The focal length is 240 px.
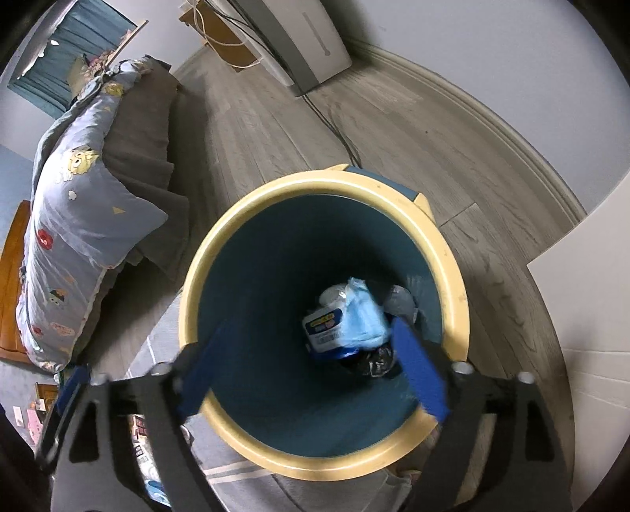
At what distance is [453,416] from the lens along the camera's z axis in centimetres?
4.9

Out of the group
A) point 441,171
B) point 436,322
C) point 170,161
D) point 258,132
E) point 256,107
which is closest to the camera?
point 436,322

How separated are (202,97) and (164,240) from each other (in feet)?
3.317

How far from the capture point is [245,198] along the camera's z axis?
223 mm

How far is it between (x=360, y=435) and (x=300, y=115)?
738 millimetres

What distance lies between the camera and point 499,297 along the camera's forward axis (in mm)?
310

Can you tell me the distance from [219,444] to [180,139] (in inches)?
49.06

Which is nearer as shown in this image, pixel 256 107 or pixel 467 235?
pixel 467 235

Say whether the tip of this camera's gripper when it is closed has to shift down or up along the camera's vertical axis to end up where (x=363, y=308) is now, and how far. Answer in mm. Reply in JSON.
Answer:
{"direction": "down", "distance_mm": 22}

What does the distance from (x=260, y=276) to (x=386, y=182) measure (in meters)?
0.184

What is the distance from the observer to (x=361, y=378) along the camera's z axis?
0.300m

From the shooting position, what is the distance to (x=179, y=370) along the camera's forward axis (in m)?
0.070

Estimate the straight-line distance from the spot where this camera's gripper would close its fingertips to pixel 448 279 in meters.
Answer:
0.086

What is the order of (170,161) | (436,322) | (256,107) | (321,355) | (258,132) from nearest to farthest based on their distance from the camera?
(436,322), (321,355), (258,132), (256,107), (170,161)

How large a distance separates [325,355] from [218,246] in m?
0.202

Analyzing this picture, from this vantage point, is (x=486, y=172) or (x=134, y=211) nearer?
(x=486, y=172)

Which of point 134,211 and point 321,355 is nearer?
point 321,355

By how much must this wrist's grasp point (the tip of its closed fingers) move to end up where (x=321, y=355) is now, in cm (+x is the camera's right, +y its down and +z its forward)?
(1.3, 10.0, 19.2)

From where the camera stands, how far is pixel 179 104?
124.2 centimetres

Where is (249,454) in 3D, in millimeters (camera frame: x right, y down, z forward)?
(-53, 168, 151)

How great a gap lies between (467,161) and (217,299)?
501 millimetres

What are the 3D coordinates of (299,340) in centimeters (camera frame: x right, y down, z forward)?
(-1.9, 12.1, 34.3)

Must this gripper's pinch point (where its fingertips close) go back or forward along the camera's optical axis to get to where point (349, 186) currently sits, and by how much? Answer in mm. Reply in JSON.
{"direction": "forward", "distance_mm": 50}

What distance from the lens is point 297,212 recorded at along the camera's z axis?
0.761 ft

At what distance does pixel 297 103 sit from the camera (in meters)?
0.651

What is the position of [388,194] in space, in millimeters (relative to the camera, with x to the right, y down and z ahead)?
(54, -45, 162)

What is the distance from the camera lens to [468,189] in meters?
0.376
